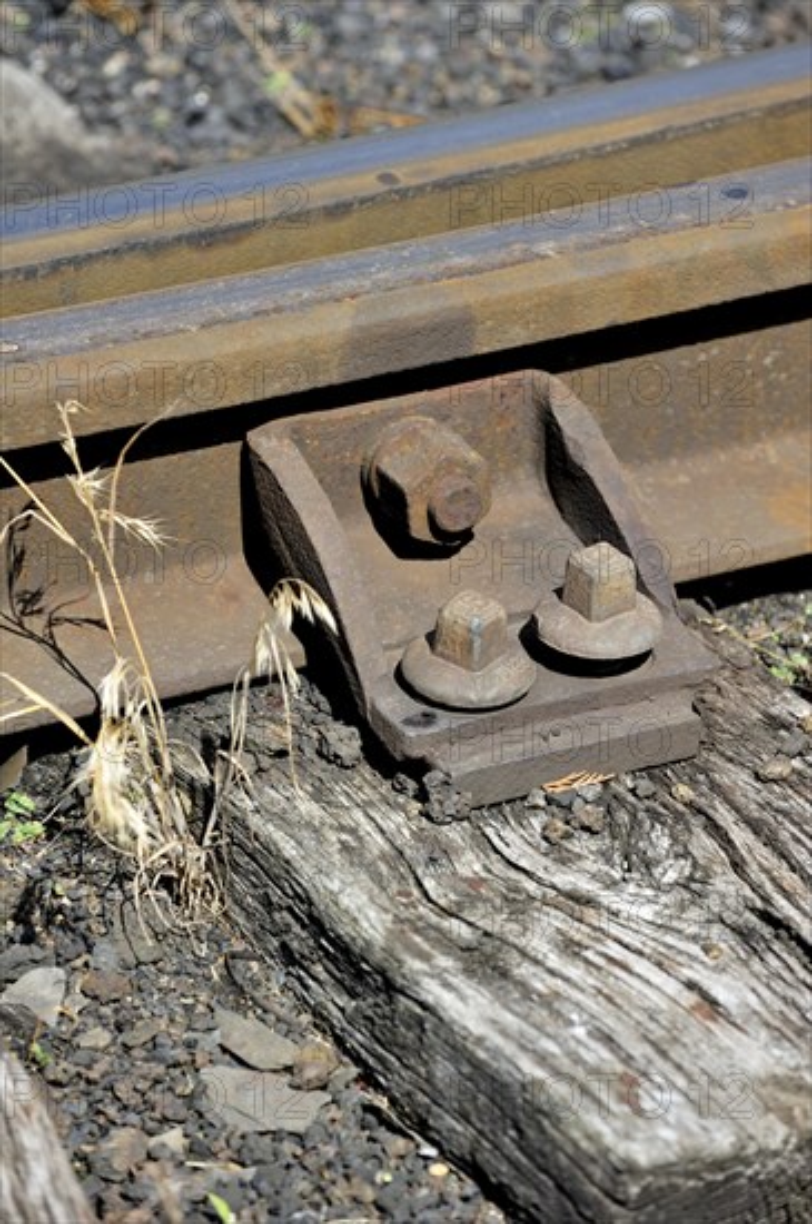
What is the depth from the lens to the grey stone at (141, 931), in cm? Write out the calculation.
Opposite edges: (118, 902), (154, 963)
Physical span across the line of sight: about 9.8 cm
Span in the image = sqrt((154 - 118)^2 + (963 - 902)^2) = 71 px
Focal length: about 2120 px
Distance = focal length * physical span / span in the image = 2120 * 9.8 / 71 = 292.6 cm
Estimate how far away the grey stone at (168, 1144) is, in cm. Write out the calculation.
Opposite edges: (148, 1142), (188, 1142)
Physical span across the line of sight: about 5.0 cm
Span in the image = 188 - 148 = 40 px
Distance = focal length * physical span / span in the image = 2120 * 5.0 / 40 = 265.0 cm
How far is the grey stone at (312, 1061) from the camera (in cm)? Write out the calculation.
Opposite edges: (315, 1039), (315, 1088)
Physical span across the line of sight: about 6.2 cm
Span in the image = 1088 - 1039 = 49 px
Distance = focal length * physical span / span in the image = 2120 * 6.2 / 49 = 268.2 cm
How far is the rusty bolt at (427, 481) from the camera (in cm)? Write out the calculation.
Opposite edges: (381, 432), (477, 526)
Physical span across the line of sight: about 20.1 cm
Span in the image = sqrt((477 - 381)^2 + (526 - 432)^2) = 134 px
Distance = focal length * physical span / span in the image = 2120 * 20.1 / 134 = 318.0 cm
